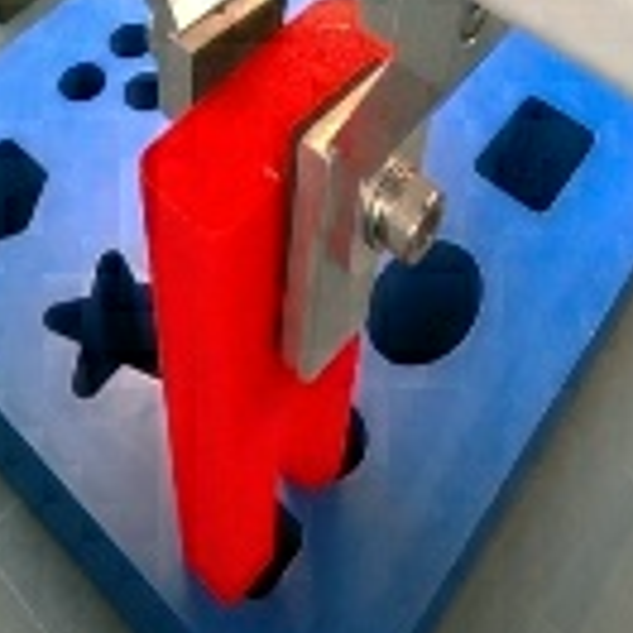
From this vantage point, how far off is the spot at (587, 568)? 0.259 m.
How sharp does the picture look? The picture looks soft and a bit blurry, with little fine detail.
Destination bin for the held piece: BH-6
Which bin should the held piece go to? The held piece should go to bin BH-6.
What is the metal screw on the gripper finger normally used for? Fastening parts together.
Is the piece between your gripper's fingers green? No, it's red.
